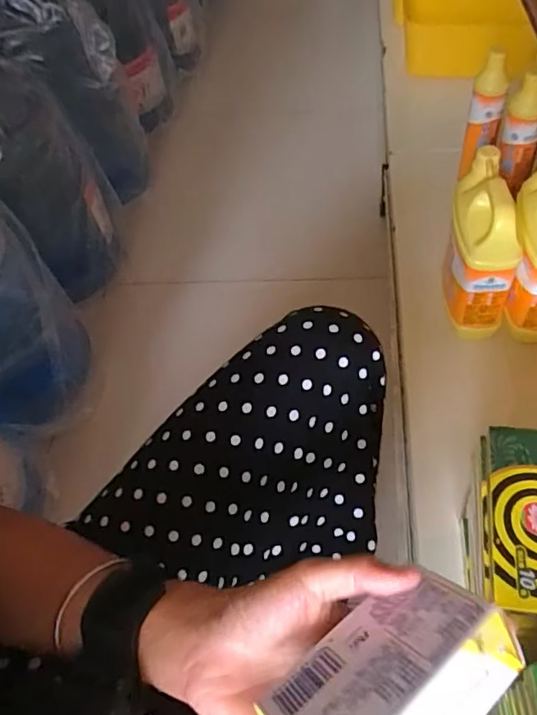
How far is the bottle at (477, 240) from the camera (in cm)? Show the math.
Opposite edges: (497, 148), (470, 336)
Physical size ≈ 24.6 cm
Apparent size = √((497 − 470)² + (336 − 148)²) = 190 px
Focal length ≈ 540 px
Distance from the camera = focal length × physical size ÷ apparent size = 540 × 24.6 ÷ 190 = 69.9 cm
